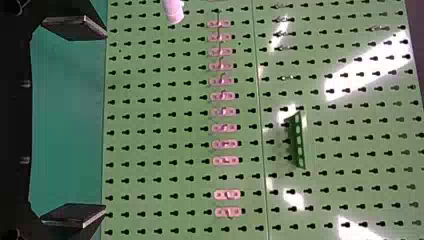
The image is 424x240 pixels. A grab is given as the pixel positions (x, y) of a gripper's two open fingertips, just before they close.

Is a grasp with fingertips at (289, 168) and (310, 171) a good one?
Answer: No

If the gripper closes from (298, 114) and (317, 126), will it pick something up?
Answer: No

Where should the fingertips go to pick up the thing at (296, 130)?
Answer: [[289, 134], [313, 142]]

